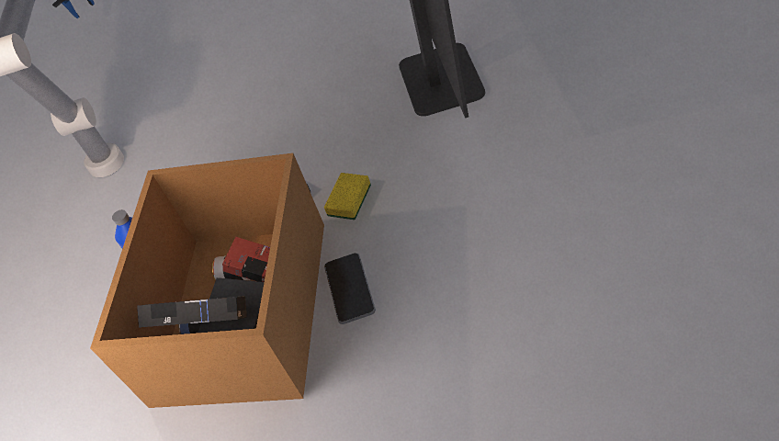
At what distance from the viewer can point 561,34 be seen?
73.59 inches

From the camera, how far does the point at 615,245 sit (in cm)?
145.3

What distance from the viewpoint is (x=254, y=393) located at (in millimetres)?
1376

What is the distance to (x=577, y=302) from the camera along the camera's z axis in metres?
1.392

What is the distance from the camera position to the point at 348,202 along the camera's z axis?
5.323 ft

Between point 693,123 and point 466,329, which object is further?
point 693,123

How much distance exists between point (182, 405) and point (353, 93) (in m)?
0.853

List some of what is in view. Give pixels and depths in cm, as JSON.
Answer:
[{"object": "monitor", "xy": [432, 77], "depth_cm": 181.0}, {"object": "sponge", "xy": [347, 196], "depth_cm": 163.5}]

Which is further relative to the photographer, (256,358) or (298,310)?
(298,310)

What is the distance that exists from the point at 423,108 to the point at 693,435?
920 mm

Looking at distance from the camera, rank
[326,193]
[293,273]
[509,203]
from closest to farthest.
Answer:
[293,273] < [509,203] < [326,193]

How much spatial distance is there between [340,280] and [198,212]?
33.5 cm

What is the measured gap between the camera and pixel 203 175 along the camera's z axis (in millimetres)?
1513

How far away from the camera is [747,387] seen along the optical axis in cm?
123.1

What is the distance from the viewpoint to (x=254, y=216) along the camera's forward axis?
5.259 feet

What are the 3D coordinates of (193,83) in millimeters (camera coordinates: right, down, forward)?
(-520, -364, 2053)

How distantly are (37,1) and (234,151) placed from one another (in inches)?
45.59

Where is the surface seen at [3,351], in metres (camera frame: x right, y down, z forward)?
(-0.798, 0.270, 1.599)
